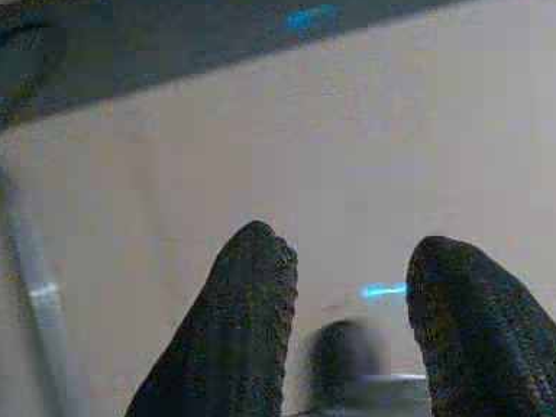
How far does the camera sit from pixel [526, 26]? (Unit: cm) About 62.0 cm
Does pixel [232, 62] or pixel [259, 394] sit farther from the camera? Pixel [232, 62]
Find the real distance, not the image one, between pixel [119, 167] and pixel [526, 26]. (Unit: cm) About 46.6 cm
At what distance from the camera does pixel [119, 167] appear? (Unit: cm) About 63.7 cm
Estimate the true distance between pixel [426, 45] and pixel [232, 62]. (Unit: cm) About 21.1 cm
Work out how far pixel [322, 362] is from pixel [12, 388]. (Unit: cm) About 31.6 cm
